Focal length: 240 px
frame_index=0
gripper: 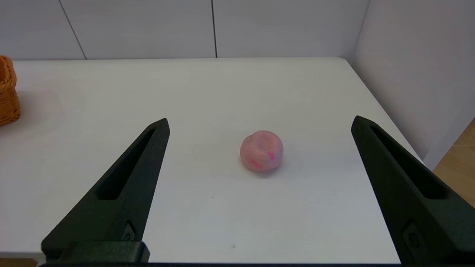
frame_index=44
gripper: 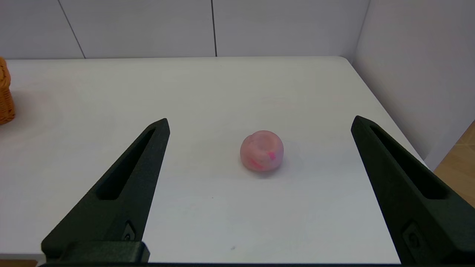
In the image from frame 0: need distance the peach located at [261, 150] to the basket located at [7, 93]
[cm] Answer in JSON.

{"estimate_cm": 50.2}

